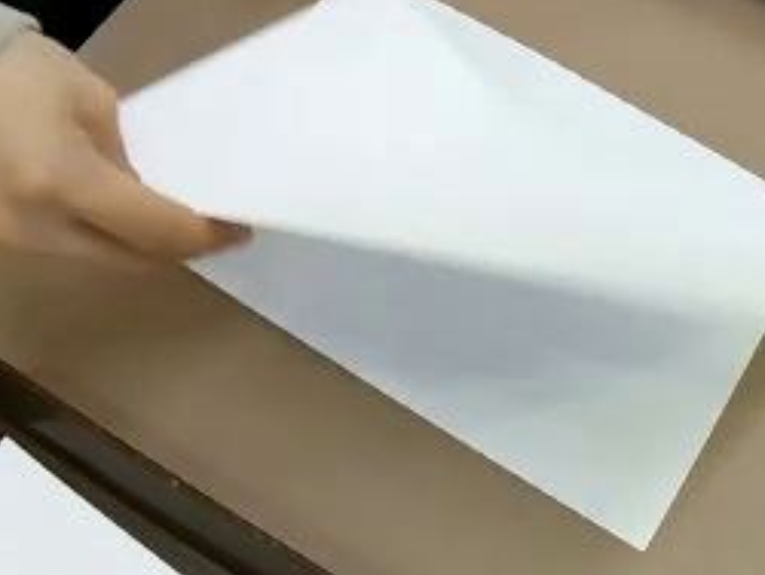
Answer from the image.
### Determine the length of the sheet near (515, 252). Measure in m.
0.319

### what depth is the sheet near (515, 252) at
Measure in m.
0.531

